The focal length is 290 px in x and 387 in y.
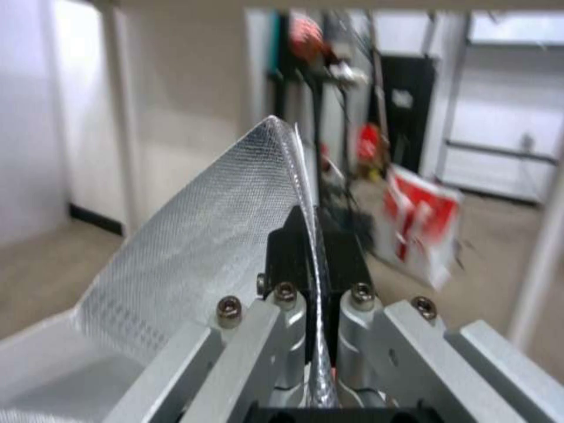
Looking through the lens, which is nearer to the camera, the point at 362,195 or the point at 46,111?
the point at 46,111

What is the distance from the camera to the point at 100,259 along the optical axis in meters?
1.09

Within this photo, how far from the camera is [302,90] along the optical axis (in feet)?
4.03

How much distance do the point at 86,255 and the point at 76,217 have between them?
35.3 cm

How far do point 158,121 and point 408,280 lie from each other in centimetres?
110.2

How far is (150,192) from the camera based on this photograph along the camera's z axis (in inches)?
45.24

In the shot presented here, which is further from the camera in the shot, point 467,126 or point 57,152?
point 467,126

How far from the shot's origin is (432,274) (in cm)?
116.2

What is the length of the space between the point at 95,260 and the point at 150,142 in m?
0.40

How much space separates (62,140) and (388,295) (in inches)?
57.65

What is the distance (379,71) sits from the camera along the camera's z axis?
99.68 inches

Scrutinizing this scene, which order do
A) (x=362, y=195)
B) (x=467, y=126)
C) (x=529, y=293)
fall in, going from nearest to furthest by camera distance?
(x=529, y=293) → (x=362, y=195) → (x=467, y=126)

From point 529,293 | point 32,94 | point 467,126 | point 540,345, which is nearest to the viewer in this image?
point 529,293

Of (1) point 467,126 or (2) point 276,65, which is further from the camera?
(1) point 467,126

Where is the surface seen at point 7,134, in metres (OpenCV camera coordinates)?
(-1.041, -0.222, 1.065)

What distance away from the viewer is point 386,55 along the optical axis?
98.00 inches

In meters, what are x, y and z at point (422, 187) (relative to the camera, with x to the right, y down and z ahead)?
(0.566, -0.078, 1.172)

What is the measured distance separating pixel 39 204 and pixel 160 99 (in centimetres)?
67.6

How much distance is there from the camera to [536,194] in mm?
2341

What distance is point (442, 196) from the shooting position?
1.11m

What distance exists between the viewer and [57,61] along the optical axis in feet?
3.88

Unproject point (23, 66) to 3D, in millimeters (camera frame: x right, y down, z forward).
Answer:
(-982, -416, 1063)

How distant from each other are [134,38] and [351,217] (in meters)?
1.10
